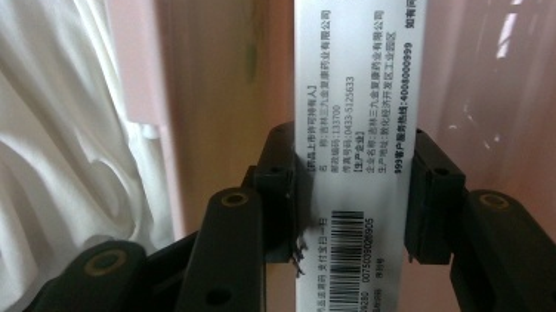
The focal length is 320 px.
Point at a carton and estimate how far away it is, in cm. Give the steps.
Position in the image: (355, 90)
Edge pixels: (295, 134), (416, 134)
Size in the image = 416 - 295 = 121 px
True size ≈ 3.1 cm
Depth = focal length * true size / size in the image = 320 * 3.1 / 121 = 8.2 cm
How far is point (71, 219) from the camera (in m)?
0.22
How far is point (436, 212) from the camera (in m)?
0.08
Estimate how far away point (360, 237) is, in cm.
9.0
